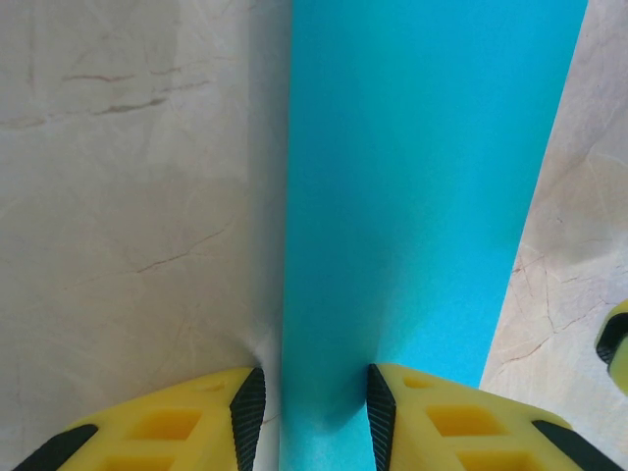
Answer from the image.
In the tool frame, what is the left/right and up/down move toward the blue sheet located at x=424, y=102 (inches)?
Move the gripper 1.0 inches right and 2.4 inches up.
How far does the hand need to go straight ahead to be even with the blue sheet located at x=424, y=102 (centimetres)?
Looks like 2.0 centimetres.
